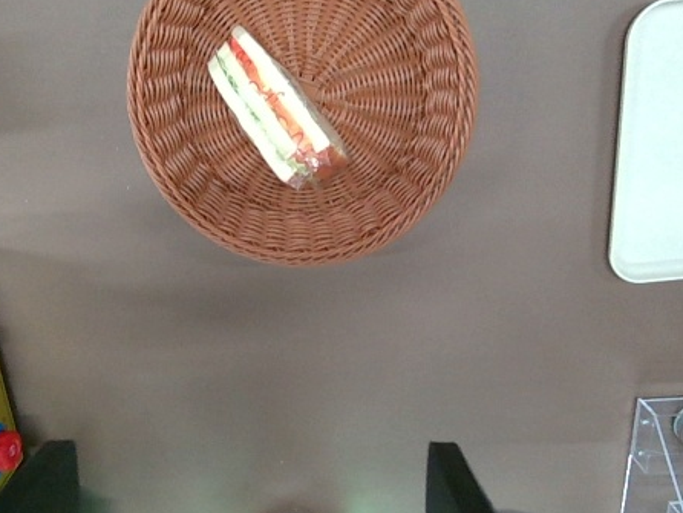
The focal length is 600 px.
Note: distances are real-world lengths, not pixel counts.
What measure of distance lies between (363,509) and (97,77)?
0.562 m

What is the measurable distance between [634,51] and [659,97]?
51 mm

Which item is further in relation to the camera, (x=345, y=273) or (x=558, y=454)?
(x=558, y=454)

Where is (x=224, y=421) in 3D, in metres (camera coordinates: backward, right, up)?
(-0.664, -0.133, -0.187)

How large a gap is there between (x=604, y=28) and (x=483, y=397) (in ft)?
1.270

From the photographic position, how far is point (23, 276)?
594 mm

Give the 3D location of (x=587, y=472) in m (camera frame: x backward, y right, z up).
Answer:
(-0.708, 0.285, -0.252)

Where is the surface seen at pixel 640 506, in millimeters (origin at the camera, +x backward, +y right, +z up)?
(-726, 355, -297)

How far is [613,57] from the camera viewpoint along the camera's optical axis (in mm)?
550

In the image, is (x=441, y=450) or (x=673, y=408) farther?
(x=673, y=408)

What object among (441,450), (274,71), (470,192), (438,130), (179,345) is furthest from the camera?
(179,345)

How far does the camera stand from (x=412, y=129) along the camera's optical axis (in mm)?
547

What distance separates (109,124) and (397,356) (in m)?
0.375

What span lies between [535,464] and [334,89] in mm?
484

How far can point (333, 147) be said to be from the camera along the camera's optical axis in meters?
0.449

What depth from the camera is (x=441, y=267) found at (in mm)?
612

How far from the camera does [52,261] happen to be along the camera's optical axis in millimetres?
591

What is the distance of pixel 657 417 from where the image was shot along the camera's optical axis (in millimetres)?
682

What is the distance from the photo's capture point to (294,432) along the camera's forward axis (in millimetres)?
674

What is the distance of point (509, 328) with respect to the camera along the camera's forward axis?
64.0cm

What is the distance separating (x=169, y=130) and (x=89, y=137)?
0.090 metres

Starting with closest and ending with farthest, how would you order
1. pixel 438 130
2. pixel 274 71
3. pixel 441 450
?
pixel 441 450 < pixel 274 71 < pixel 438 130

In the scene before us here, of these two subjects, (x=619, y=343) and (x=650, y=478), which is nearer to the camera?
(x=619, y=343)
